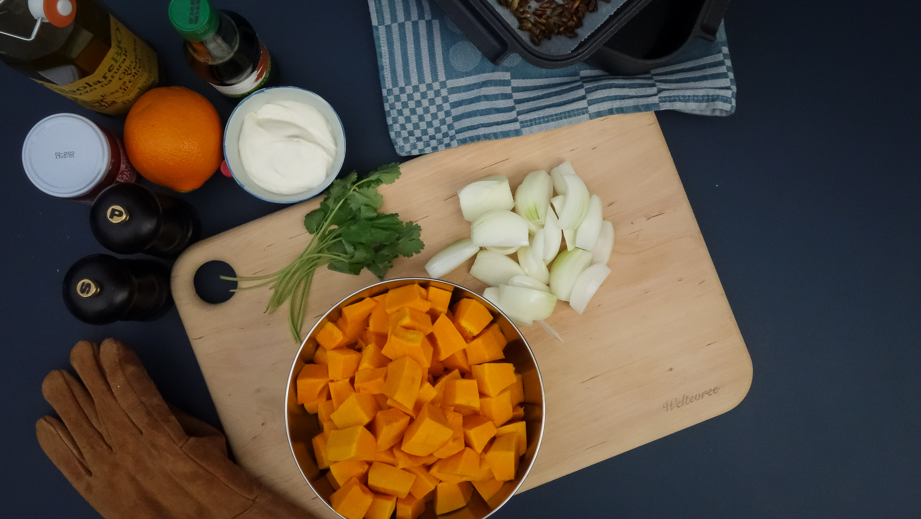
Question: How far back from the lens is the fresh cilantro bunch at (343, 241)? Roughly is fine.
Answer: I'd say 52 cm.

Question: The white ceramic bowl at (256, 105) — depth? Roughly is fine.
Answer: 53 cm.

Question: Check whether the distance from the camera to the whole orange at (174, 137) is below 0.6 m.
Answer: Yes

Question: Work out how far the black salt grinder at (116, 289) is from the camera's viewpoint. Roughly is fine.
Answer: About 49 cm.

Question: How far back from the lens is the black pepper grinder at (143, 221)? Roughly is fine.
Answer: The black pepper grinder at (143, 221) sits about 48 cm away.

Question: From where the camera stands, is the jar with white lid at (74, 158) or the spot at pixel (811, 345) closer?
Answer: The jar with white lid at (74, 158) is nearer the lens.

